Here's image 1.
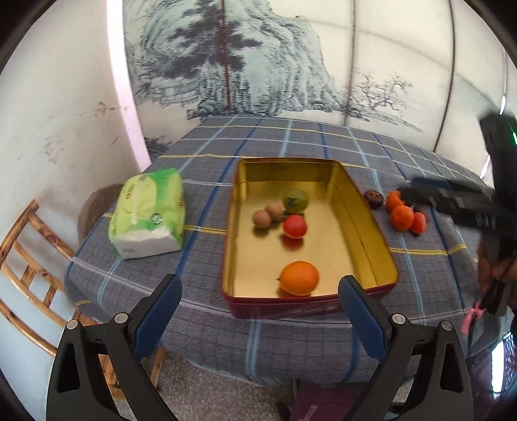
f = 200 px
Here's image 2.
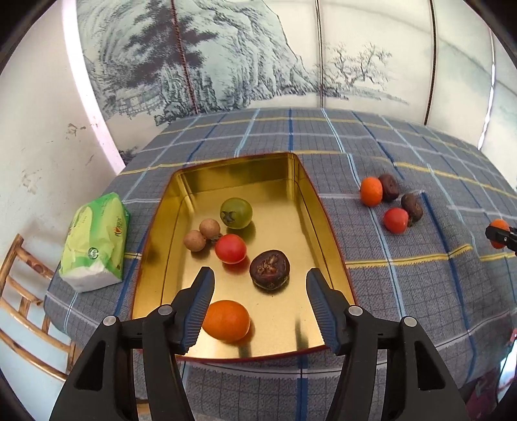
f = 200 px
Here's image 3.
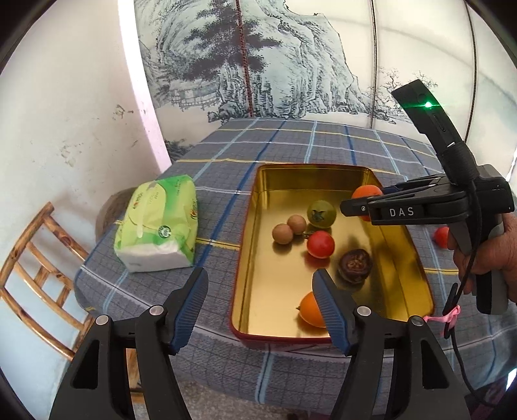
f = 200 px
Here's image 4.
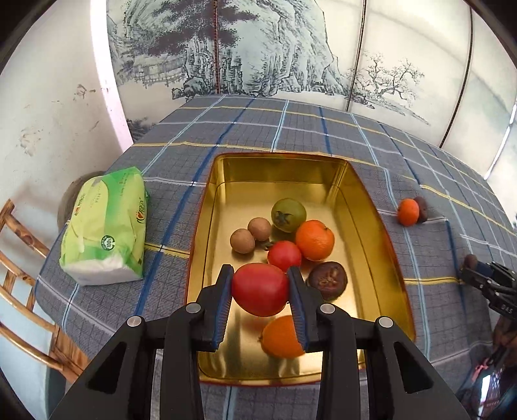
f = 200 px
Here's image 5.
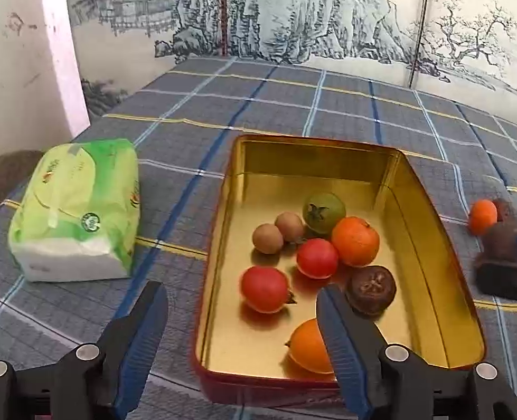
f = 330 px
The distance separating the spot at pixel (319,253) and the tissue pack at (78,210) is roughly 0.184 meters.
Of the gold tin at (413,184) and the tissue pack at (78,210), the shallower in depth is the tissue pack.
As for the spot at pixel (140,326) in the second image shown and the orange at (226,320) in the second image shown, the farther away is the orange at (226,320) in the second image shown.
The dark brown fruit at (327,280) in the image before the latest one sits 0.163 meters from the camera.
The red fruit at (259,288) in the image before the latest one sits 0.099 meters from the camera.
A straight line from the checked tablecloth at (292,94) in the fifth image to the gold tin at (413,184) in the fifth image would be 0.323 meters long.
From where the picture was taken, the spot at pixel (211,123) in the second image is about 0.534 meters away.
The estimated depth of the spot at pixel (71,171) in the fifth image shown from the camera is 0.231 meters.
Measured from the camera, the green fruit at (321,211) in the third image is 0.232 meters away.
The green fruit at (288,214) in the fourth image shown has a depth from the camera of 0.199 meters.
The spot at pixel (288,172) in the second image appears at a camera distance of 0.286 meters.
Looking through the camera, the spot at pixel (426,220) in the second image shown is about 0.210 meters away.
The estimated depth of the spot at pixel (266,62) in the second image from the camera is 0.543 meters.
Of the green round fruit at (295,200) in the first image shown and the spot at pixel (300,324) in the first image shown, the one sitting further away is the green round fruit at (295,200) in the first image shown.
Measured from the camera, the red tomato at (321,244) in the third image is 0.204 meters away.
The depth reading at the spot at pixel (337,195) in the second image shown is 0.266 meters.
